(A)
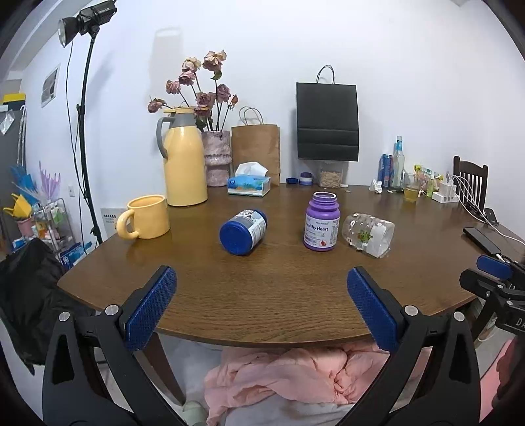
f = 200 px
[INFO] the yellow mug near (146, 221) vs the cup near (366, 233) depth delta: 6.4 centimetres
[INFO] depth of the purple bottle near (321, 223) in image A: 34.0 centimetres
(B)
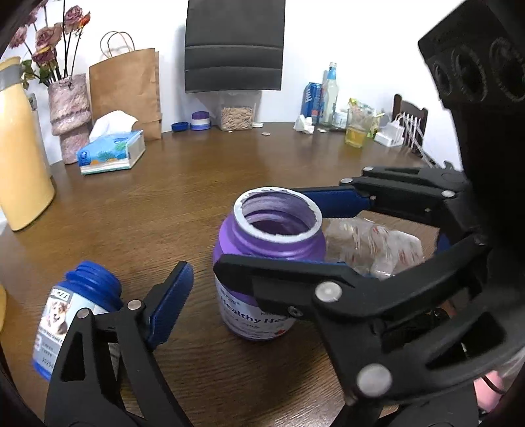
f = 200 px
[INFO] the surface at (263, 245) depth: 8.2 centimetres
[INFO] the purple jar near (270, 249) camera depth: 8.2 centimetres
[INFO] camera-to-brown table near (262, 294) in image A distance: 25.8 centimetres
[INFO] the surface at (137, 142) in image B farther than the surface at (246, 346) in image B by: 22.8 centimetres
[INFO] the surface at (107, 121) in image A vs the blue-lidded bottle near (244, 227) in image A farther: the surface at (107, 121) in image A
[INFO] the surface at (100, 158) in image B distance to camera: 29.3 centimetres
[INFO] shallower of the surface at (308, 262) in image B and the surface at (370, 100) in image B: the surface at (308, 262) in image B
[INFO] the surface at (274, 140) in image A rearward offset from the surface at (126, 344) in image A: 78.1 centimetres
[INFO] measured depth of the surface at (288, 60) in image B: 55.7 centimetres
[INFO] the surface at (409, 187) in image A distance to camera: 64.5 centimetres
